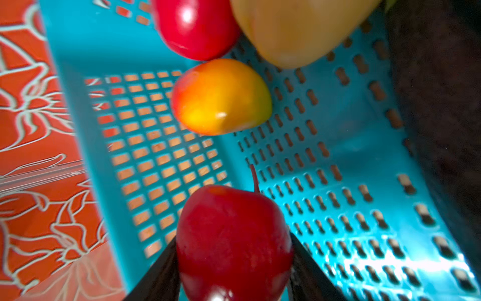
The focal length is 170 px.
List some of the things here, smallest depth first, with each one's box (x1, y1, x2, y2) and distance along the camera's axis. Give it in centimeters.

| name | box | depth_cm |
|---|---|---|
| yellow fruit | [230, 0, 380, 68] | 6.7 |
| red fruit | [176, 185, 293, 301] | 6.8 |
| red fruit | [152, 0, 240, 60] | 9.7 |
| blue plastic basket | [40, 0, 480, 301] | 10.5 |
| orange yellow mango | [171, 59, 272, 136] | 10.6 |

